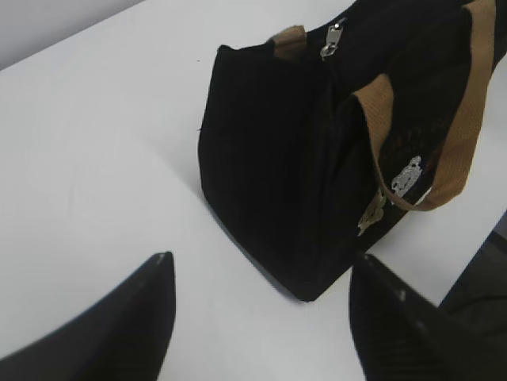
**What is the depth gap between the gripper fingertips and the tan handle at (x=463, y=119), along the approach direction only in centimeters?**
14.5

**What's the left-right separation from the fingertips to the tan handle at (x=463, y=119) in centimeters? Positive means right.**
12.8

**camera image wise should i go up or down to be aiming at the tan handle at (x=463, y=119)**
up

